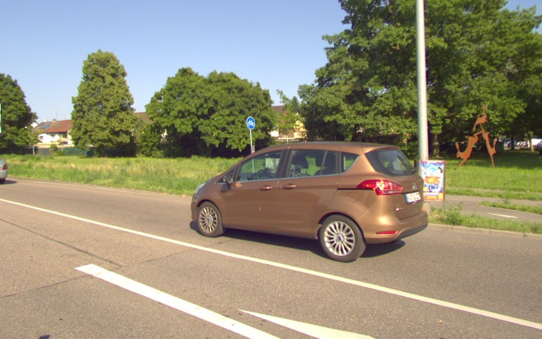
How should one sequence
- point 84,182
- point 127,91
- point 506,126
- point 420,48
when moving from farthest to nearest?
point 127,91 → point 506,126 → point 84,182 → point 420,48

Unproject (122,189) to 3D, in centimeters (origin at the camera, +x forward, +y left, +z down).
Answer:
(1430, 538, 73)

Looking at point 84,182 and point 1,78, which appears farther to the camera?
point 1,78

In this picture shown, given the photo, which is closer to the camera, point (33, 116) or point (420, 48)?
point (420, 48)

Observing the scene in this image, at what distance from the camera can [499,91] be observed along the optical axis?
112 feet

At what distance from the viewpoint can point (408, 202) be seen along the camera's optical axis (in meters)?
4.81

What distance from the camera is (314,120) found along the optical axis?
46747 millimetres

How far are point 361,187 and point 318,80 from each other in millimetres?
37876

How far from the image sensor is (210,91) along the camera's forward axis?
43357mm

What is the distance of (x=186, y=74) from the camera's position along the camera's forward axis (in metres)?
49.0

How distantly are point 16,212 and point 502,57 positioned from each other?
139ft

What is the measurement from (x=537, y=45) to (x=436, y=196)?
123 ft

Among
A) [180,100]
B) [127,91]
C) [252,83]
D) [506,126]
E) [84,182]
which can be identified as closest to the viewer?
[84,182]

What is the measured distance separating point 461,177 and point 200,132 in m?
40.0

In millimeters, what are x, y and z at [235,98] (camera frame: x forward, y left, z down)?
(44501, 4031, -7690)

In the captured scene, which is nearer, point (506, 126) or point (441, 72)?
point (506, 126)

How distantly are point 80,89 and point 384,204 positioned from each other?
56394 mm

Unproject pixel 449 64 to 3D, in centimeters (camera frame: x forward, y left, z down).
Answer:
(3667, -1571, -902)

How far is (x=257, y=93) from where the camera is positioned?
44.3 m

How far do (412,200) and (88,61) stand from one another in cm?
5917

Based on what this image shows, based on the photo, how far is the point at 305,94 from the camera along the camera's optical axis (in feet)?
136

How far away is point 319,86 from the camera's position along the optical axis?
42.1 m

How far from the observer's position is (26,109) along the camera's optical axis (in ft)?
212
